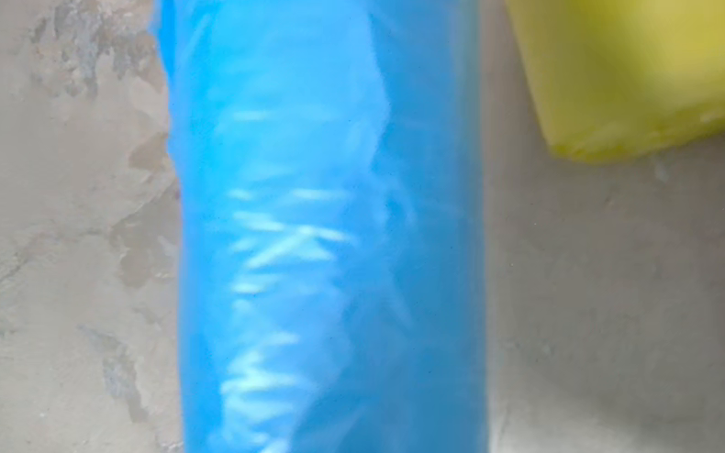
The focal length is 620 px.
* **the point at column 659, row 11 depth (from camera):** 110mm
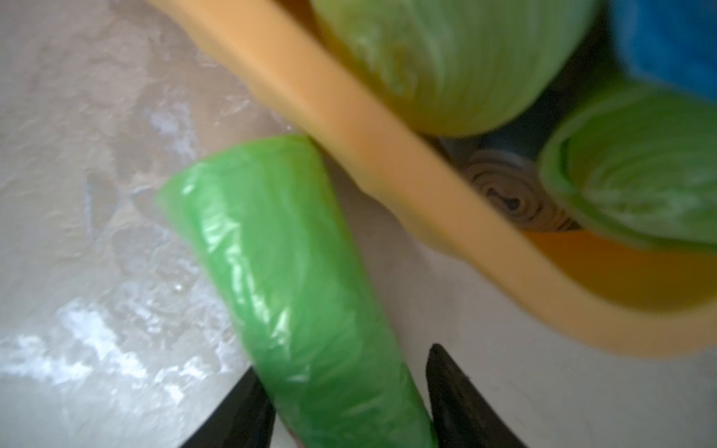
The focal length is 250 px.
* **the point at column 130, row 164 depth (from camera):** 94mm
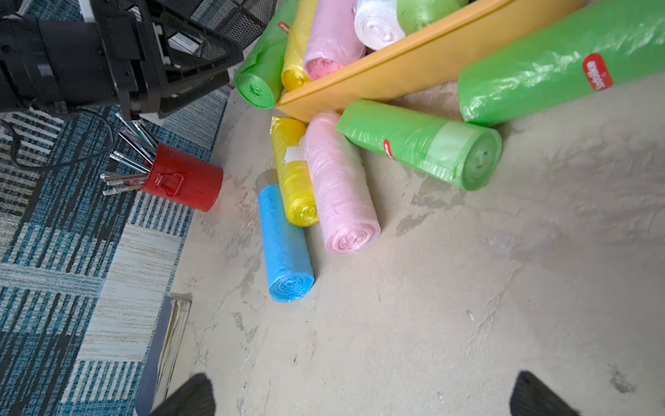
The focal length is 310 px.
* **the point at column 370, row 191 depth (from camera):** 309mm
